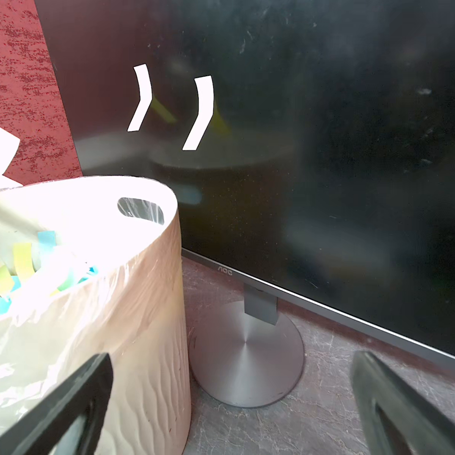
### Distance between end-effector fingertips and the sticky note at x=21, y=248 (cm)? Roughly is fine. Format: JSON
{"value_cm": 36}

